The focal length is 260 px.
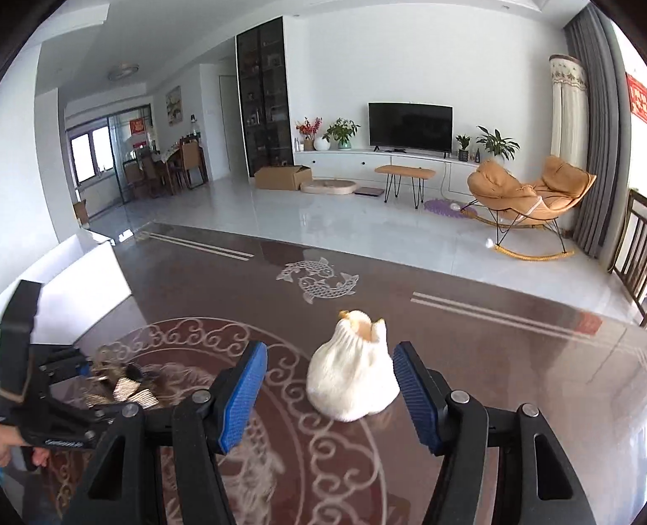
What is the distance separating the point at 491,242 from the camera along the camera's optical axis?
4.874 ft

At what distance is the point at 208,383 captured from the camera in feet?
0.62

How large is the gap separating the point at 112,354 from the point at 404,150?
2858 mm

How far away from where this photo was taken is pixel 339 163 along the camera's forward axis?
269.3 cm

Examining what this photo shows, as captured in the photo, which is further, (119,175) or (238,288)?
(119,175)

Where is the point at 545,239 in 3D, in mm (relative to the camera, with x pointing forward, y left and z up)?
(1456, -1746, 217)

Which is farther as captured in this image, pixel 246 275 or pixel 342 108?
pixel 342 108

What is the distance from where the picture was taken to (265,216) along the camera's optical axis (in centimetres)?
222.4

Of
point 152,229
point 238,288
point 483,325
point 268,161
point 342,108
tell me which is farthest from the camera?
point 268,161

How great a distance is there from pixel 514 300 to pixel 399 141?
2586 mm

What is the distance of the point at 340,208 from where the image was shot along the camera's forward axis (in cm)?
220.0

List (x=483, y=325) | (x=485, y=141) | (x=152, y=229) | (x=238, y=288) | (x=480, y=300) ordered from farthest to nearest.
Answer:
1. (x=485, y=141)
2. (x=152, y=229)
3. (x=238, y=288)
4. (x=480, y=300)
5. (x=483, y=325)

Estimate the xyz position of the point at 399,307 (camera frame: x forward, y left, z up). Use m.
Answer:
(0.265, -0.081, -0.048)

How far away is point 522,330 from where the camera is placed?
209 mm

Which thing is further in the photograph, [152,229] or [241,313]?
[152,229]

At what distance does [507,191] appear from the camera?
115.2 cm

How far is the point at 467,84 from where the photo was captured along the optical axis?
1.76 metres

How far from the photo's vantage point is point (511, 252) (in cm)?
134.4

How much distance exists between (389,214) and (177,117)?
456.9 centimetres

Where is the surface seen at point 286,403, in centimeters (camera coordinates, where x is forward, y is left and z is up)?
(17.5, 2.9, -10.8)

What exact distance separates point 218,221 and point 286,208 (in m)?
0.67

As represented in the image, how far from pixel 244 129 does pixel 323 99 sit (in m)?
1.24

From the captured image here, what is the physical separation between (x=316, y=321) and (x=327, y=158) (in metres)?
2.78
